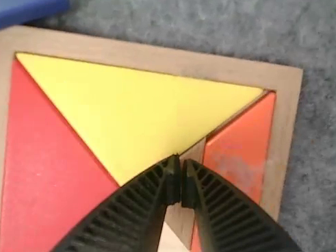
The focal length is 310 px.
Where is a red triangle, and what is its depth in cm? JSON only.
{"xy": [41, 178], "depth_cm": 12.5}
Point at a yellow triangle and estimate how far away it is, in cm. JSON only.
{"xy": [144, 112], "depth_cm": 12.5}
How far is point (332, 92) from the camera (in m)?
0.132
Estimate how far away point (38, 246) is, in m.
0.129
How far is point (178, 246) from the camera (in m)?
0.135
